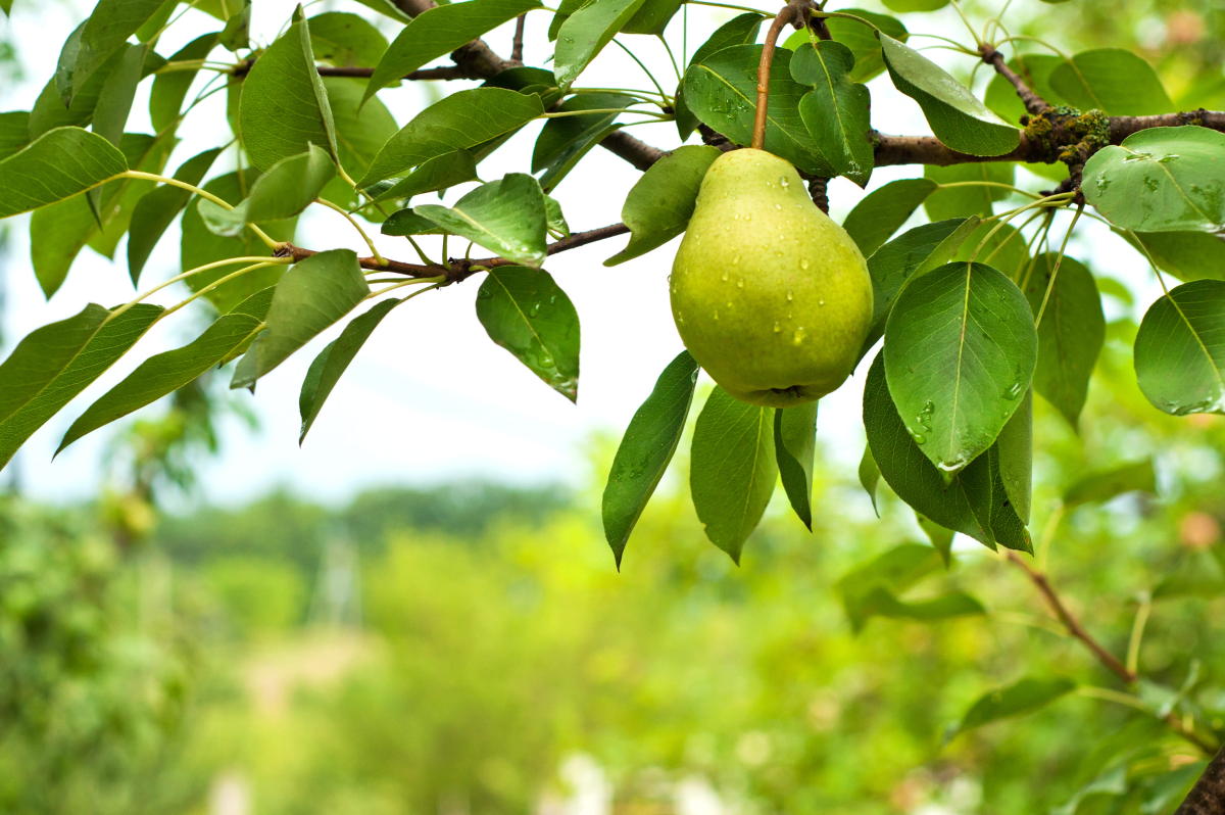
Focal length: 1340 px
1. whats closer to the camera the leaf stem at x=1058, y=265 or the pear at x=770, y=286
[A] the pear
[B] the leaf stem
A
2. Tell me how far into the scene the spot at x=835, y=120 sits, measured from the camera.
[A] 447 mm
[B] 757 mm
A
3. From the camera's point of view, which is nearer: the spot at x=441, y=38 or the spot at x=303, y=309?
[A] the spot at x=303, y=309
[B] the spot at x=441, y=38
A
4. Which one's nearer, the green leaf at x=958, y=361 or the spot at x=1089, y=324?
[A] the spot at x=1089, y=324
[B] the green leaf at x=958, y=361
B
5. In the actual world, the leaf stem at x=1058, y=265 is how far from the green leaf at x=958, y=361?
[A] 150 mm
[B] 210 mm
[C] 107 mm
C
